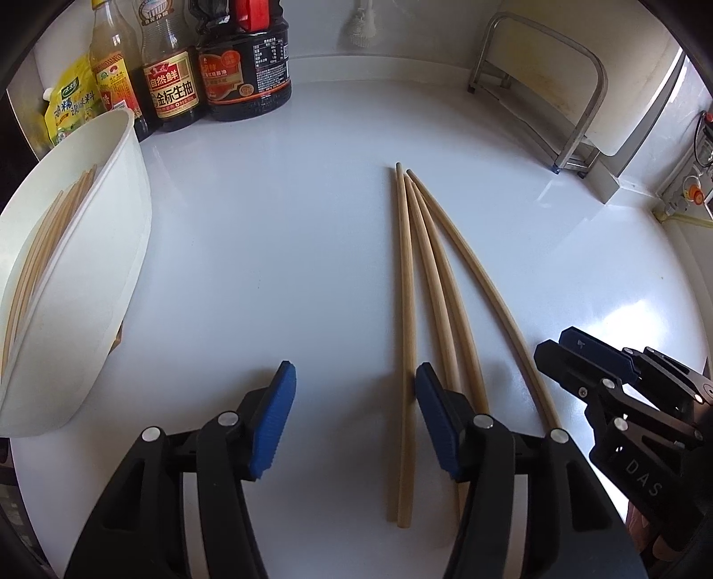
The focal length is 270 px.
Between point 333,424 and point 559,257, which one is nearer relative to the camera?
point 333,424

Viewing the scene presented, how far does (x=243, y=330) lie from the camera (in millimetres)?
136

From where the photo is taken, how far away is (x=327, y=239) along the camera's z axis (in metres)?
0.164

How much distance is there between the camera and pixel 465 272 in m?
0.161

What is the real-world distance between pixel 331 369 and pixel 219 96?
0.928ft

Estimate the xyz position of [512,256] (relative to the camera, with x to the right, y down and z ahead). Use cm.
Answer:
(11.2, -3.0, 17.1)

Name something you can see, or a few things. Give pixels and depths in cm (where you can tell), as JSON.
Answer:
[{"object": "white tub", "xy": [112, 250]}, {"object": "metal rack", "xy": [592, 99]}, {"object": "loose chopsticks", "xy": [407, 285], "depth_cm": 15.1}, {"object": "white counter", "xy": [276, 232], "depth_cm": 16.4}]

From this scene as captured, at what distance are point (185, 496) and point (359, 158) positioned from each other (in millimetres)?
260

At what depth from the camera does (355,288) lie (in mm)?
151

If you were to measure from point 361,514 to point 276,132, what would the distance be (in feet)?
0.967

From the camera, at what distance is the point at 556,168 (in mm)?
230

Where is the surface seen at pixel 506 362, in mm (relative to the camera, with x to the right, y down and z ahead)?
(87, 37, 137)

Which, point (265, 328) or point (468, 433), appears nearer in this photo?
point (468, 433)

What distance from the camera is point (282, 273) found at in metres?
0.151

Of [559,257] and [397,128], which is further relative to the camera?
[397,128]

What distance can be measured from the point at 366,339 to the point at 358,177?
0.407 ft

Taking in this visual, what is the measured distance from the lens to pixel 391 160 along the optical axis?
0.204 m

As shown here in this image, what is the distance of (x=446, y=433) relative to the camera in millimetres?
75
